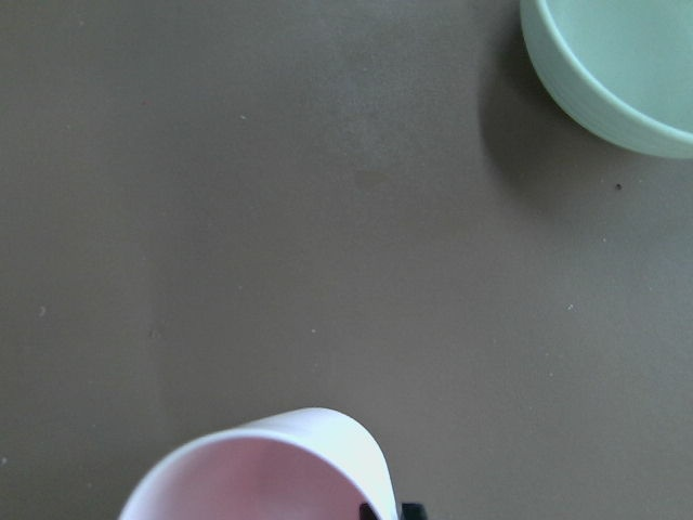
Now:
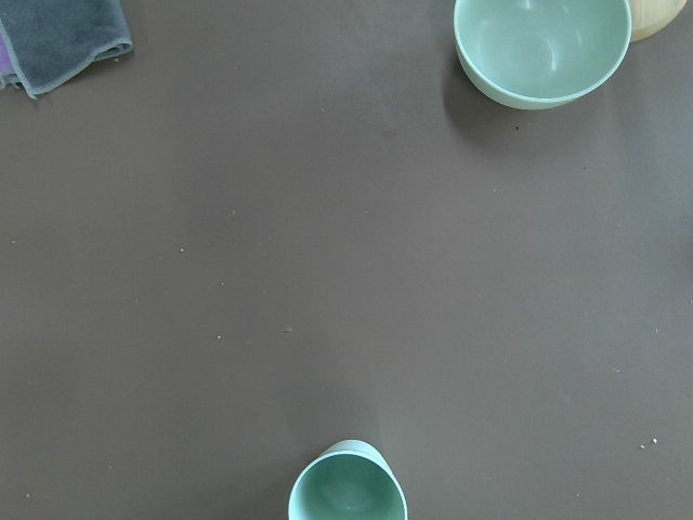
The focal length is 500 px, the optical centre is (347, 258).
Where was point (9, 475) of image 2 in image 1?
out of view
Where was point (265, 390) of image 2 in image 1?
out of view
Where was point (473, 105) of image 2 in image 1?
[537, 135]
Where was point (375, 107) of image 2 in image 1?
[346, 122]
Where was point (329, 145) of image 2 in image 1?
[250, 189]
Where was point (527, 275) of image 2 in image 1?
[626, 490]
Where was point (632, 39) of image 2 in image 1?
out of view
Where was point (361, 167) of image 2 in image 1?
[308, 238]
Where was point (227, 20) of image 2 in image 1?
out of view
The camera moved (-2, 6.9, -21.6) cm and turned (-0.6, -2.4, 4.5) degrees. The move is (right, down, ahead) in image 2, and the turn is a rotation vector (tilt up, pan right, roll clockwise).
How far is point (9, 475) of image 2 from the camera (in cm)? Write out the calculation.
Match in image 1: out of view, so can't triangulate
Depth by eye ≈ 41.3 cm
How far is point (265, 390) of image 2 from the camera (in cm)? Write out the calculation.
Match in image 1: out of view, so can't triangulate
Depth by eye ≈ 41.2 cm
